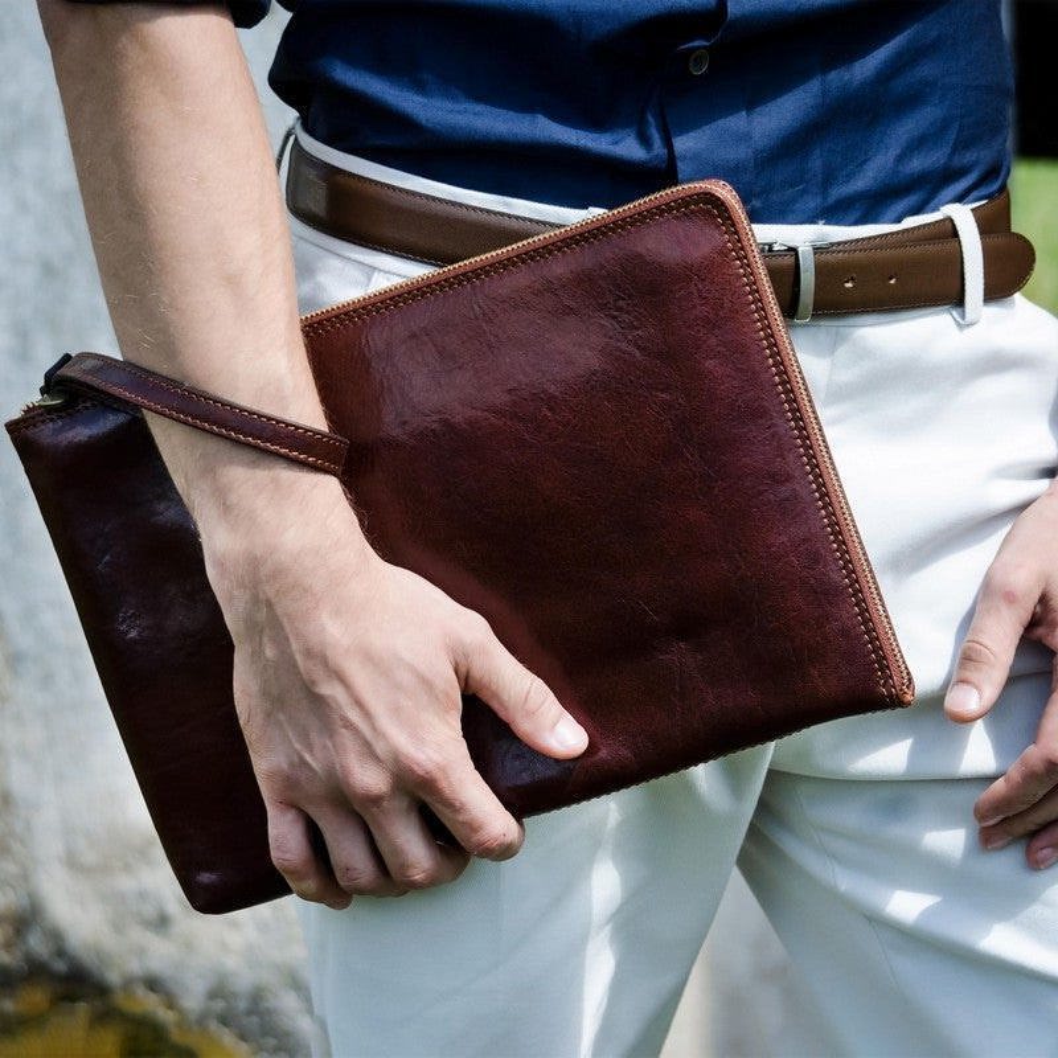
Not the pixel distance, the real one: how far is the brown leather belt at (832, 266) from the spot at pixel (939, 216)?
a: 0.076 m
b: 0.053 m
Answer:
a
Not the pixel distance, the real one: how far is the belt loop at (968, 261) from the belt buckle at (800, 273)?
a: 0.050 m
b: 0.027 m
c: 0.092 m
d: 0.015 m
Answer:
c
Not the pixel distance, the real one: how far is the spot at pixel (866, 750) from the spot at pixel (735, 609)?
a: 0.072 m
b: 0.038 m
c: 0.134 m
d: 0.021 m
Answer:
c
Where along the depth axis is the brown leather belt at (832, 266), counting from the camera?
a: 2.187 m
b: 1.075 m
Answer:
b
